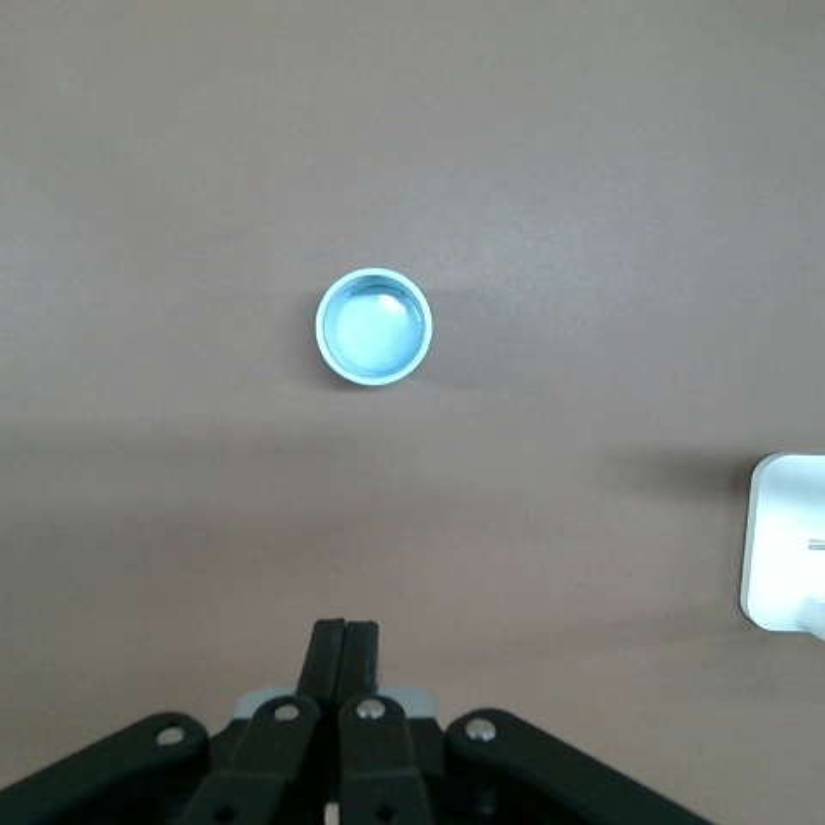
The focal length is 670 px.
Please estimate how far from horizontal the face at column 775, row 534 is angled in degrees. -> ~1 degree
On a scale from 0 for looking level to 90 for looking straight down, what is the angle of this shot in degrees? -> ~83 degrees
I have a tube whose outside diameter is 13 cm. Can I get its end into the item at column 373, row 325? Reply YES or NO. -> NO
